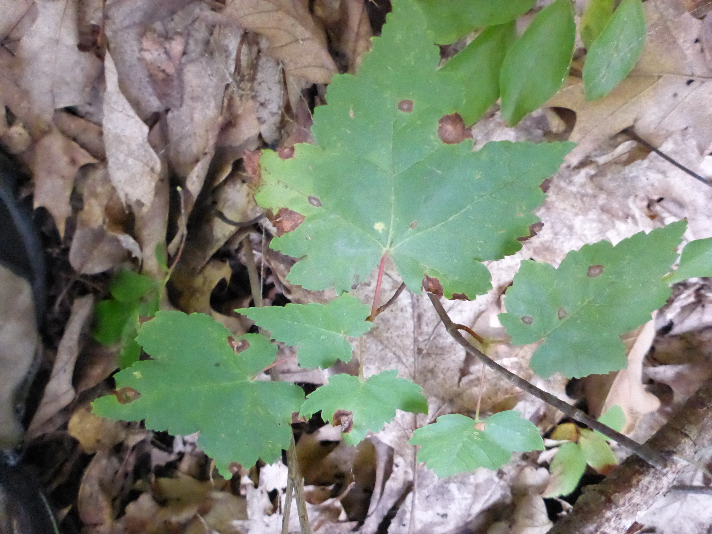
From where this photo was taken, how far away is the thin branch located at <545, 395> (inches)? Answer: 6.5 inches or so.
How far is the decaying leaf fragment located at <127, 145> from me, looking through this camera (inches)? Answer: I'd say 8.6 inches.
If you measured from the camera, would the green maple leaf located at <206, 389> or the spot at pixel <269, 289> be closer? Answer: The green maple leaf located at <206, 389>, it seems.
From the camera's point of view, is the spot at pixel <164, 261> more than 5.7 inches away? Answer yes or no. Answer: yes
Which lies at the greater depth: the spot at pixel <120, 121> or the spot at pixel <315, 404>? Answer: The spot at pixel <120, 121>, it's more distant.
Based on this photo, what's the distance between the green maple leaf located at <206, 389> and the decaying leaf fragment located at <127, 145> (inches)? Answer: Somewhere around 4.5 inches.
